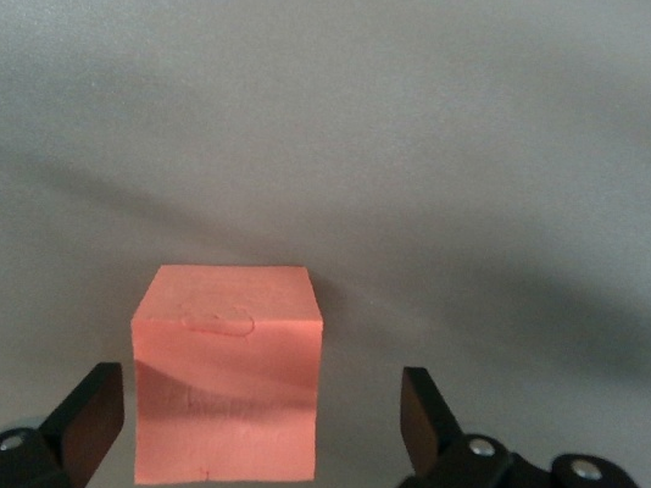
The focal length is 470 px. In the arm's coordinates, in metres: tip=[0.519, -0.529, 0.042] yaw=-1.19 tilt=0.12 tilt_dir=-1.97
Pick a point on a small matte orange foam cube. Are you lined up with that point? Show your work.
Small matte orange foam cube: at (228, 337)
Where the gripper would land: (263, 393)
Gap right in the image ≈ -0.010 m
Gap up in the image ≈ 0.030 m
Image right, in the arm's axes = (cos(yaw), sin(yaw)) = (cos(-1.19), sin(-1.19)) = (0.372, -0.928)
Image up, in the arm's axes = (-sin(yaw), cos(yaw)) = (0.928, 0.372)
Move = gap right × image right + gap up × image up = -0.010 × (0.372, -0.928) + 0.030 × (0.928, 0.372) = (0.024, 0.020) m
Target = tip + move = (0.519, -0.529) + (0.024, 0.020) = (0.543, -0.509) m
Distance to move = √(0.024² + 0.020²) = 0.031 m
Lined up (within 0.02 m)? 0.031 ≥ 0.02, so no
